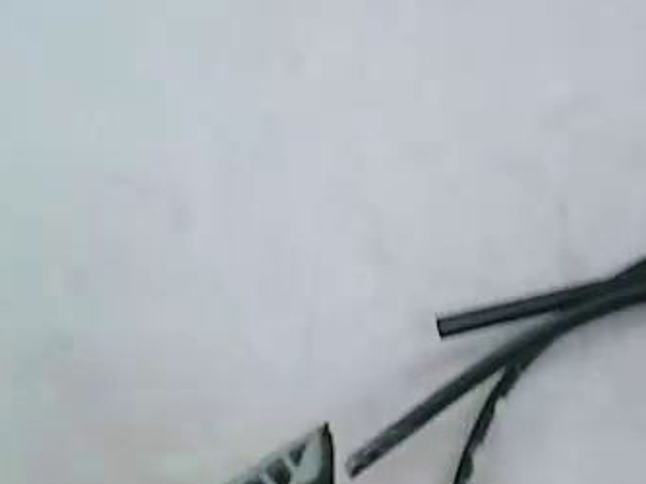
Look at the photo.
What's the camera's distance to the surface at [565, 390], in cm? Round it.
around 19 cm
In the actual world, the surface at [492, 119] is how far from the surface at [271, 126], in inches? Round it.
around 2 in
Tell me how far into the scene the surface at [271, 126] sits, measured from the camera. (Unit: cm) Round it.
around 24 cm
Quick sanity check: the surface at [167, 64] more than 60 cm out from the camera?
no
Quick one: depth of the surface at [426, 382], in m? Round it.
around 0.20 m
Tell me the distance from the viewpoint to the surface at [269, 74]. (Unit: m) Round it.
around 0.25 m
